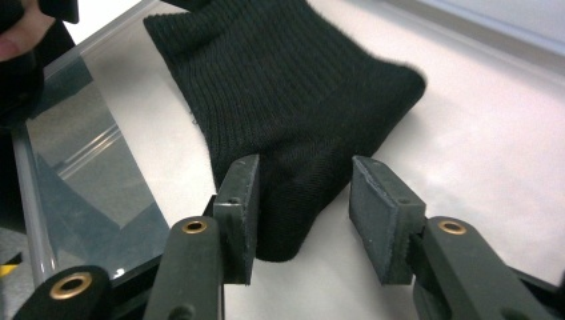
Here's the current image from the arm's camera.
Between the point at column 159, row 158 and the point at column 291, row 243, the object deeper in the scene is the point at column 159, row 158.
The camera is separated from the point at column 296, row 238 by 95 millimeters.
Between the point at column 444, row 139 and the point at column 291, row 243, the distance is 76 millimeters.
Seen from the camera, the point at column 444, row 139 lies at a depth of 118 millimeters.
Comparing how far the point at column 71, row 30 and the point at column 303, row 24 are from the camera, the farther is the point at column 71, row 30.
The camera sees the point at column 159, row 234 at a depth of 132 millimeters.
